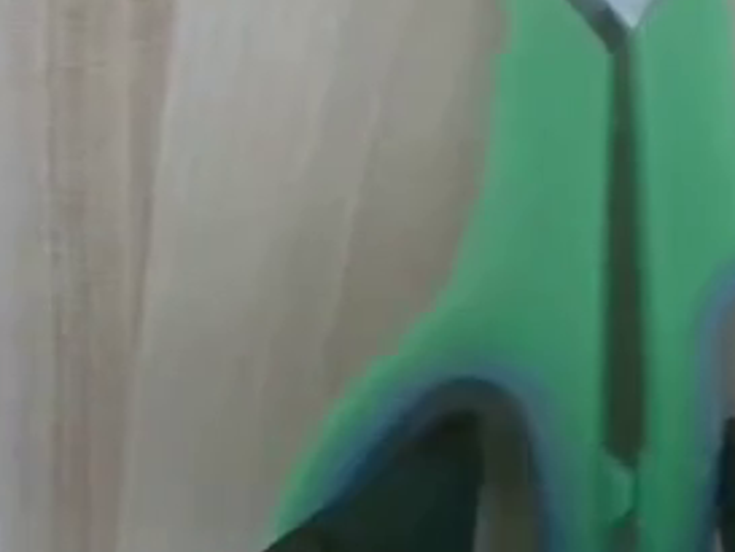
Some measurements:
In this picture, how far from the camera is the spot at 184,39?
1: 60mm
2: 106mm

2

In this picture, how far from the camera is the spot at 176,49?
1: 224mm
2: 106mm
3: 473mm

2

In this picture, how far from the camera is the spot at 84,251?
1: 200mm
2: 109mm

2

